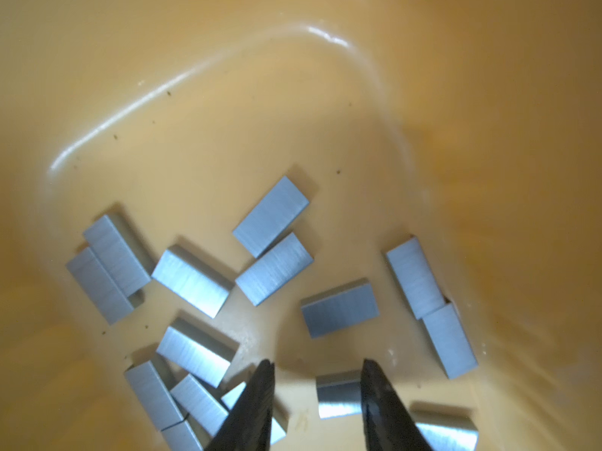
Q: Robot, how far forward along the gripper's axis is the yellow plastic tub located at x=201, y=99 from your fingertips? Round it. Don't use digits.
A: four centimetres
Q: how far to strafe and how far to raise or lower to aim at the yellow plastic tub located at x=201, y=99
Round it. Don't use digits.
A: four centimetres to the left / eight centimetres up
